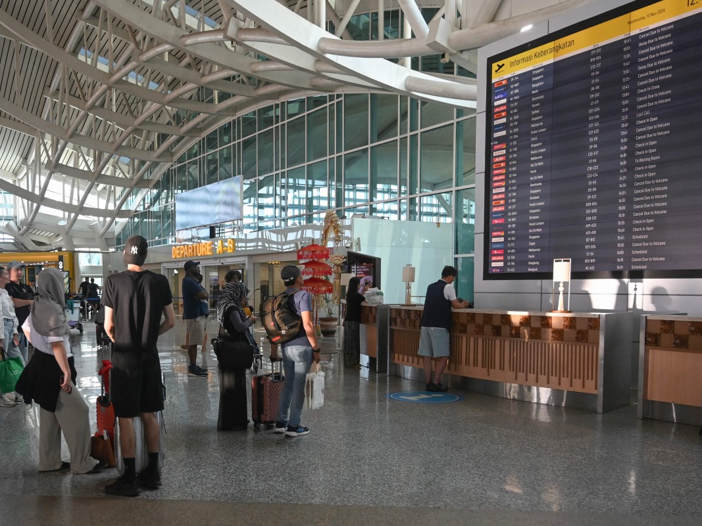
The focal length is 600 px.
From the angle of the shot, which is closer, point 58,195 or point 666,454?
point 666,454

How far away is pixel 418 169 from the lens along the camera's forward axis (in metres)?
17.4

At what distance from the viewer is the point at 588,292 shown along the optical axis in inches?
292

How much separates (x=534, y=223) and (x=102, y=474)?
19.3 ft

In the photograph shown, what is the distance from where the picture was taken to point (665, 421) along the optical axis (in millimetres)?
6154

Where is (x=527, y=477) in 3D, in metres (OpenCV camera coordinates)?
(1.26, 1.53, 4.28)

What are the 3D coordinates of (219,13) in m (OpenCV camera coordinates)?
(-4.72, -8.95, 21.31)

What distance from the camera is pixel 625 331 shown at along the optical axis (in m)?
6.81

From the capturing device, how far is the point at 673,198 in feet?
21.1

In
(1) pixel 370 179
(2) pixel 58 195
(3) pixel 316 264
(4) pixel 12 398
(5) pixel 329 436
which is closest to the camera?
(5) pixel 329 436

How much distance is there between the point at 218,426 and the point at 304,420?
2.90 ft

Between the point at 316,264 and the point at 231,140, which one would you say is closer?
the point at 316,264

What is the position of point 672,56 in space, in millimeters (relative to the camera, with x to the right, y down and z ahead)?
(3456, -2228, 6490)

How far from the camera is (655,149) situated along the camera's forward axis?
6609 millimetres

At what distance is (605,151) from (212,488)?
5735 millimetres

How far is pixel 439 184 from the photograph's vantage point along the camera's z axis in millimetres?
16717

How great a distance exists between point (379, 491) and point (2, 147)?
40315mm

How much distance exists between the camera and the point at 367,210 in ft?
62.9

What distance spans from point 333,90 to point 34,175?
20288 mm

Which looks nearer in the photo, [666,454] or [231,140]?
[666,454]

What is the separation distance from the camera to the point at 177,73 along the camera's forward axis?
1883 cm

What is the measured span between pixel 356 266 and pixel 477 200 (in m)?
6.26

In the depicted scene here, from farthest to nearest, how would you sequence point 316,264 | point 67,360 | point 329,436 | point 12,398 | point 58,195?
point 58,195, point 316,264, point 12,398, point 329,436, point 67,360
